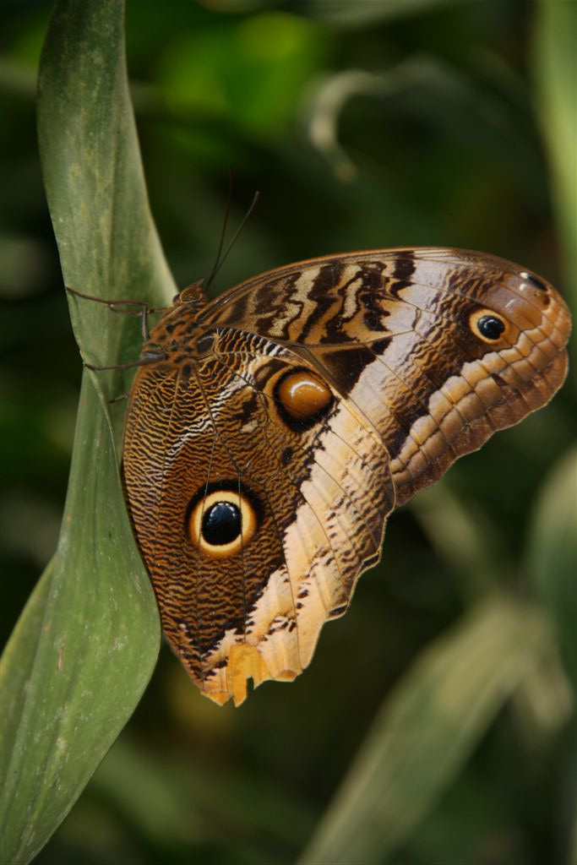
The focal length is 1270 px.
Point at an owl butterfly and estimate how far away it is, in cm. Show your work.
Position in the image: (317, 435)
Edges: (157, 598), (490, 255)
Apparent size = √((490 − 157)² + (598 − 255)²) = 478 px
True size ≈ 8.2 cm
Depth = focal length × true size / apparent size = 1270 × 8.2 / 478 = 21.8 cm
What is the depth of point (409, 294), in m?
0.220
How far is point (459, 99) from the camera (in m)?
0.305
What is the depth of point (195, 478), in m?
0.219
